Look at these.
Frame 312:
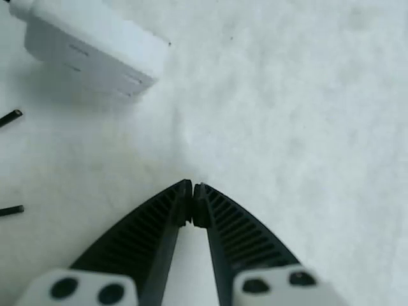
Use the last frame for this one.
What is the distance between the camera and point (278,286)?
0.072 m.
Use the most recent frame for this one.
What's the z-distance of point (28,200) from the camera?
0.138 m.
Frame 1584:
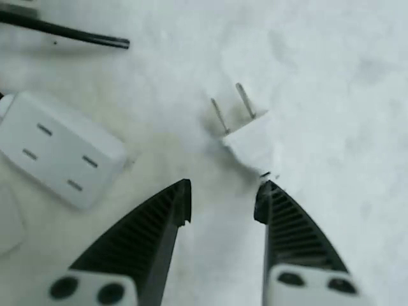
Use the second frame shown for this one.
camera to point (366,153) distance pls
0.133 m.
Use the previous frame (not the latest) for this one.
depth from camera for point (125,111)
0.144 m.
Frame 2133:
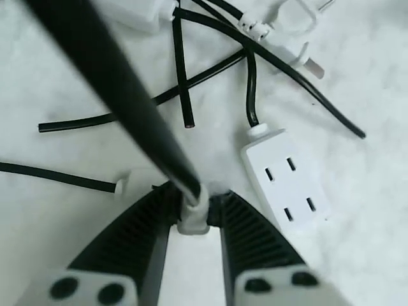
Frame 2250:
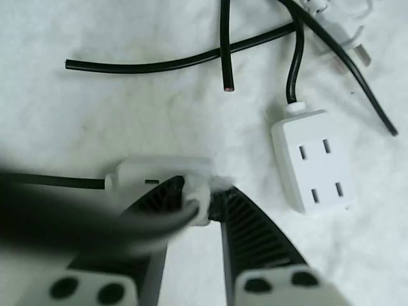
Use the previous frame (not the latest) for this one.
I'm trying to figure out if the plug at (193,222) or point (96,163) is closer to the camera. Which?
The plug at (193,222).
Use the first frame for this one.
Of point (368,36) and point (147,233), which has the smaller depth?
Point (147,233).
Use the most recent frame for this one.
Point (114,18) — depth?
0.132 m.
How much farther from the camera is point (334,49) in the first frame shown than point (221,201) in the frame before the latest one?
0.029 m.
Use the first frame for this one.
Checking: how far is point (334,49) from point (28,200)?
0.169 m.
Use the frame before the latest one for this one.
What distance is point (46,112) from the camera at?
0.187 m.
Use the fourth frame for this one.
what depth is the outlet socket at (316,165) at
0.124 m.
